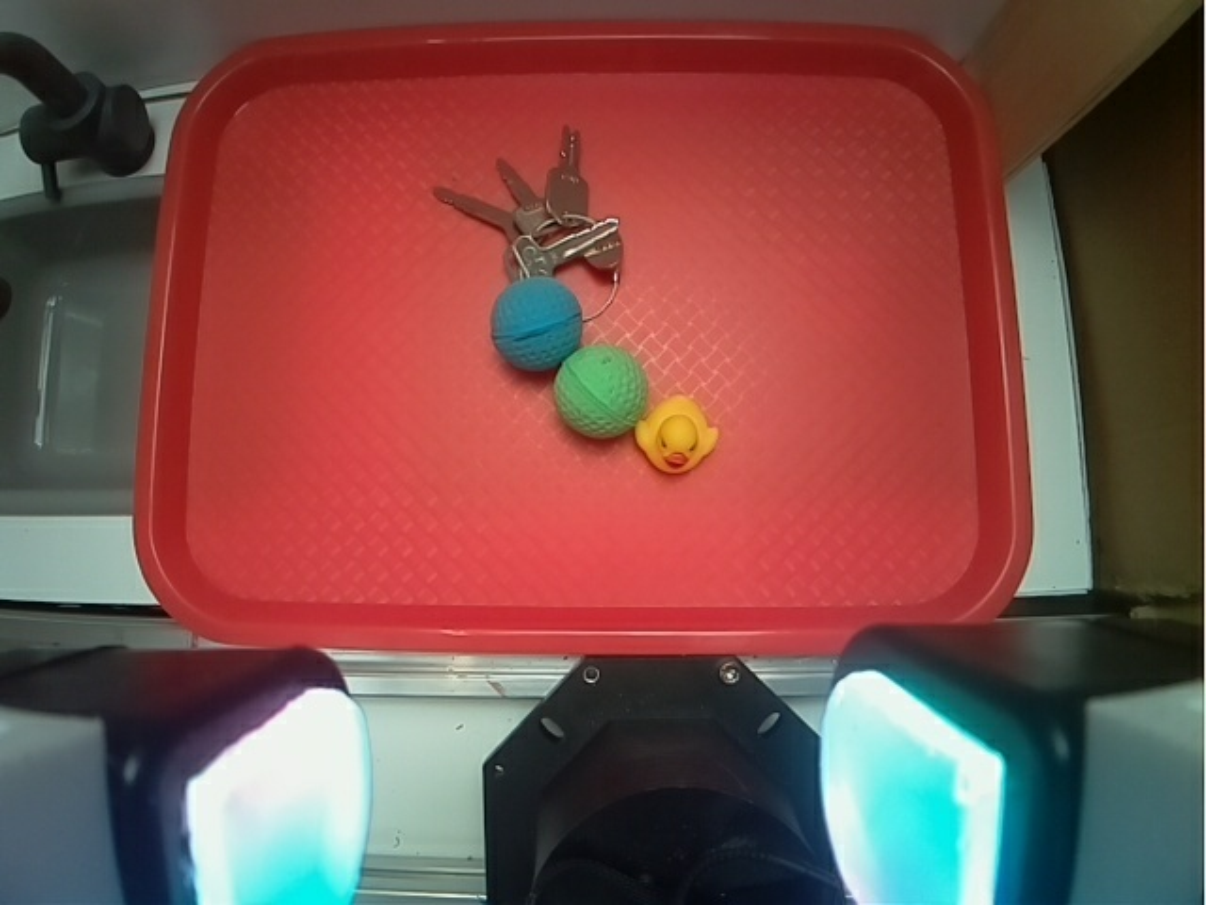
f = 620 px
For a 3 inches opening, is the blue ball at 537,327 narrow enough? Yes or no? -> yes
For a 3 inches opening, is the green ball at 600,394 narrow enough? Yes or no? -> yes
Can you measure the green ball at 600,394 to the tray at 247,547 (inches)? Number only. -> 7.1
The duck is how far from the camera (inches)? Number only. -> 10.2
From the camera, how far is the tray (inches)? Number only. -> 11.3
